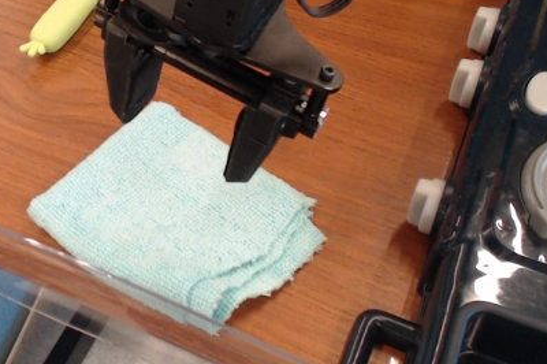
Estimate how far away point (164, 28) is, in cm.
33.2
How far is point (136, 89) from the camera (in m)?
0.349
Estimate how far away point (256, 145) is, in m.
0.318
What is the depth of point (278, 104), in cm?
30.6
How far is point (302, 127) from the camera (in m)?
0.313
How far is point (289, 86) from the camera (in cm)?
30.8
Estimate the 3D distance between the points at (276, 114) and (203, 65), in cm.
3.7
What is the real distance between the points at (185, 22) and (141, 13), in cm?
2.6
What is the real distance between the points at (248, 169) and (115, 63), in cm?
6.8
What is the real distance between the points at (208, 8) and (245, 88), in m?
0.039
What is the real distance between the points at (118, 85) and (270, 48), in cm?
7.0
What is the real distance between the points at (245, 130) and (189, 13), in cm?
5.1
